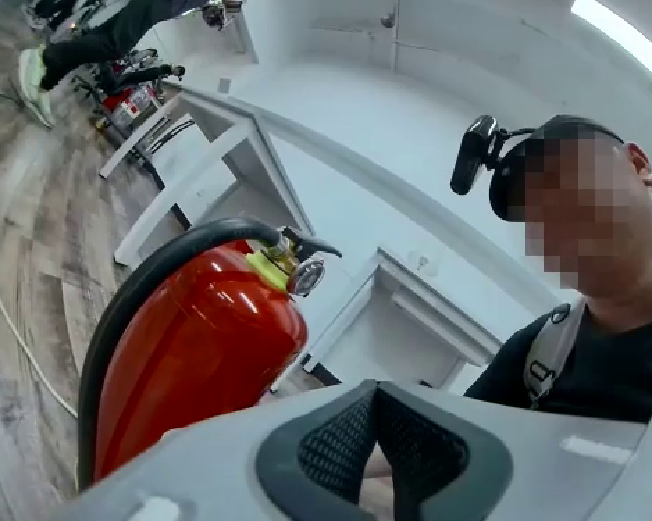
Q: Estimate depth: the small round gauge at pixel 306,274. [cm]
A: Around 16.3 cm
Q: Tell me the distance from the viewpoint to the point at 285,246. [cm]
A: Around 16.0 cm
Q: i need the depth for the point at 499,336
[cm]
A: Around 58.7 cm
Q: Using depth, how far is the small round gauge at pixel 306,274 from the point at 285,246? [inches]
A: Around 1.0 in
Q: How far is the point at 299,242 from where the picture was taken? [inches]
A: Around 6.7 in
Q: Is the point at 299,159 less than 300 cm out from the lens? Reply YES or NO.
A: YES
